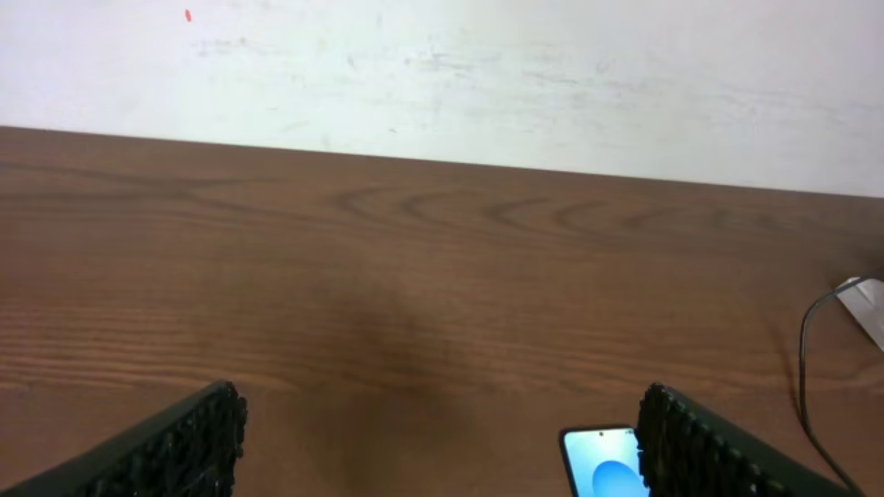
### Should the end effector go left or right so it's aligned with the phone? Tell me briefly.
Right, no doubt.

### What's the approach-axis offset to the phone from the fingertips? Tell me briefly.
0.201 m more.

